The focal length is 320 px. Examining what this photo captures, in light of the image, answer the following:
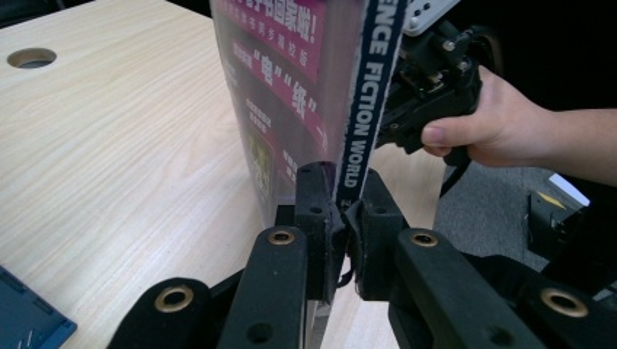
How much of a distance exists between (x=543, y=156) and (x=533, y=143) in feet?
0.07

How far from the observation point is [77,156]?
30.6 cm

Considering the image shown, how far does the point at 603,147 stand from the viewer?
0.827 feet

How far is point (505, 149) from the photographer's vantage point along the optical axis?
247 mm

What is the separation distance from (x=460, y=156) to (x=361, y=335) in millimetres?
175

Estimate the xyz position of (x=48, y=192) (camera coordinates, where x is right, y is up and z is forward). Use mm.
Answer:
(-229, -16, 276)

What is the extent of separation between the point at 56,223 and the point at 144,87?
0.646 feet

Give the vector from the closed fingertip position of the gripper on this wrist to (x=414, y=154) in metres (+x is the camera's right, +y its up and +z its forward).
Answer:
(0.122, 0.032, 0.280)

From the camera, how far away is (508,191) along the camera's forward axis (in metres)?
1.30

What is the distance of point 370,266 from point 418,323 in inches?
0.66

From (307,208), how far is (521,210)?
1.45m

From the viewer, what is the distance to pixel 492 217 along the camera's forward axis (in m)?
1.20

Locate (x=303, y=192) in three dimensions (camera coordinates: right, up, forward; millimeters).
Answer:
(-1, -5, 90)

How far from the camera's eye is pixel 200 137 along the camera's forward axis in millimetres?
351

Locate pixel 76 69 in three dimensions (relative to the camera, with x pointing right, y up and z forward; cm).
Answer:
(-29.0, 13.2, 39.2)

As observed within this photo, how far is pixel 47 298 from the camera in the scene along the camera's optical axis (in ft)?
0.73

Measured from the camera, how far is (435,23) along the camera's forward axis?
20.8cm

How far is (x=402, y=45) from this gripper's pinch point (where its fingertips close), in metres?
0.16

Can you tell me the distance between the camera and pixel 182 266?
0.833 feet

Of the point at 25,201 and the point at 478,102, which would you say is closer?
the point at 478,102

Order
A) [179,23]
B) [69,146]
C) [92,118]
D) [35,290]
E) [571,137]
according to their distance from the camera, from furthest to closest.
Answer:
1. [179,23]
2. [92,118]
3. [69,146]
4. [571,137]
5. [35,290]

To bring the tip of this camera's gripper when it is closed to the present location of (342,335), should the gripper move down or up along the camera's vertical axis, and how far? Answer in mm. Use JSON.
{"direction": "down", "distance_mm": 115}

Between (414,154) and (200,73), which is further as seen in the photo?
(200,73)

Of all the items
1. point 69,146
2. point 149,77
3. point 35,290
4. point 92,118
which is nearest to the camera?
point 35,290

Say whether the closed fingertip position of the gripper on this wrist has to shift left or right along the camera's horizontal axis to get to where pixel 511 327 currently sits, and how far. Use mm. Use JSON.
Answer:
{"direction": "right", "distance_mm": 21}

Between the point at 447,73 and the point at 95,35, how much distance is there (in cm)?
47.6

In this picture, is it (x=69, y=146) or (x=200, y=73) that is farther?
(x=200, y=73)
